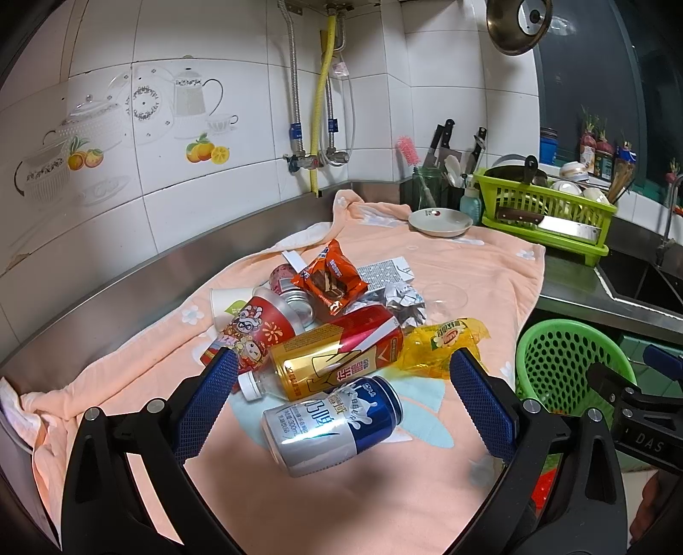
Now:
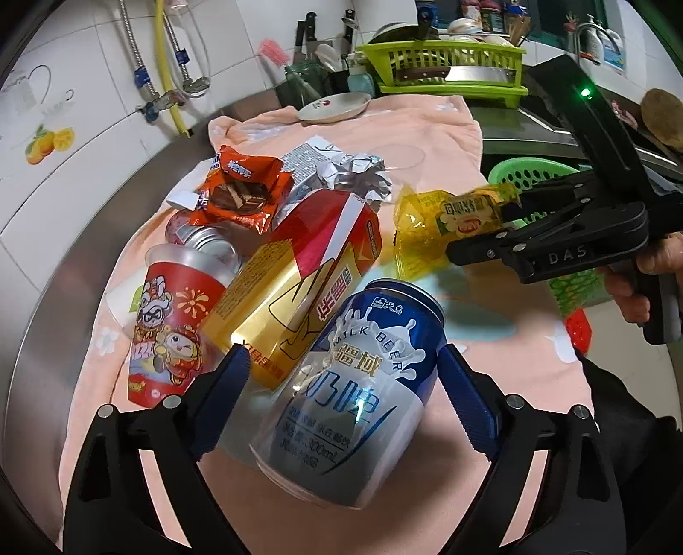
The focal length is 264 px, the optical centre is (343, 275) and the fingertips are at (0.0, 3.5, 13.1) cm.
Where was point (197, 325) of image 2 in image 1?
[268, 346]
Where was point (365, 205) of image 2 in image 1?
[397, 327]
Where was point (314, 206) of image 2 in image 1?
[367, 314]
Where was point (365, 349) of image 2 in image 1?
[343, 401]
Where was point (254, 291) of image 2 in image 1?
[309, 346]
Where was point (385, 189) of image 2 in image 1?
[420, 321]
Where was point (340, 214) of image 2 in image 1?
[378, 327]
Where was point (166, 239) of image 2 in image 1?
[270, 279]
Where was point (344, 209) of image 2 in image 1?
[382, 325]
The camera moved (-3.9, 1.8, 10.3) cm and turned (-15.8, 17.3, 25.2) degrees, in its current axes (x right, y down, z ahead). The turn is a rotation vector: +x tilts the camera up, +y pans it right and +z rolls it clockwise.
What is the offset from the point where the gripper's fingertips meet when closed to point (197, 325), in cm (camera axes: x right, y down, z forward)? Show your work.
In image 1: (268, 346)
Lens distortion: too large to triangulate
Depth ≈ 15.8 cm
Right of the camera ≈ -9.9 cm
Down from the camera ≈ 3.4 cm
Offset = (right, down, depth) − fingertips = (-9.9, 3.4, 15.8) − (0.0, 3.5, 13.1) = (-9.9, -0.1, 2.7) cm
If I closed now, would that point be between the fingertips? no
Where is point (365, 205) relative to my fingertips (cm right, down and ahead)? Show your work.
In image 1: (397, 327)
Lens distortion: small
Without the rotation = (397, 327) rotated by (15.8, -17.3, -25.2) degrees = (319, 245)
Disparity in x = 319 − 365 = -46 px
Pixels from centre = 319 − 343 = -24 px
Depth = (focal length × move right − pixels from centre × move ahead) / disparity = (264 × (-3.9) − (-24) × 10.3) / (-46) = (-1029.6 − (-247.2)) / (-46) = -782.4 / (-46) = 17.0 cm
Right of the camera ≈ 1.4 cm
Down from the camera ≈ -4.7 cm
Offset = (right, down, depth) − fingertips = (1.4, -4.7, 17.0) − (0.0, 3.5, 13.1) = (1.4, -8.2, 3.9) cm
If I closed now, would that point be between the fingertips? no
